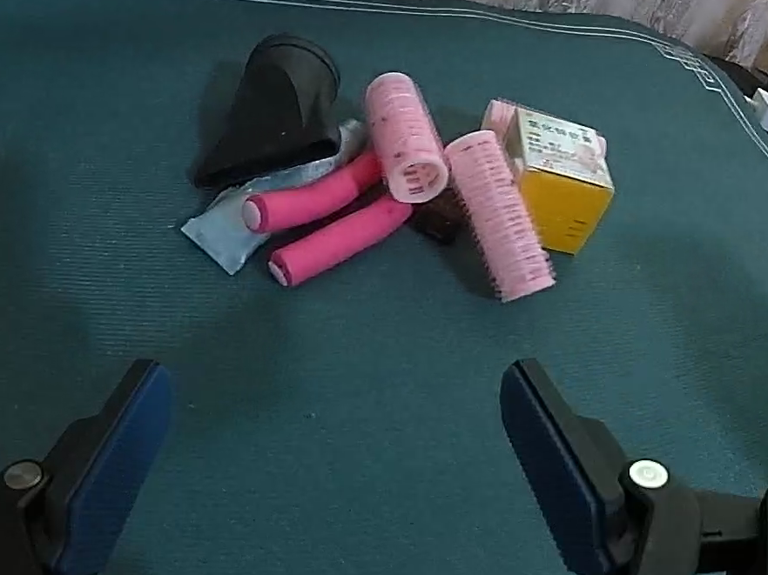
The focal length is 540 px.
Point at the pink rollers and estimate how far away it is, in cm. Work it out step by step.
Pixel: (501, 210)
Edges: (470, 226), (524, 204)
Size in pixels = √((524 - 470)² + (226 - 204)²) = 58 px
Actual size ≈ 2.4 cm
Depth = focal length × actual size / size in pixels = 540 × 2.4 / 58 = 22.3 cm
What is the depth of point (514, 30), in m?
0.42
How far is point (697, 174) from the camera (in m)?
0.32
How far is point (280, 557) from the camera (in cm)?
13.7
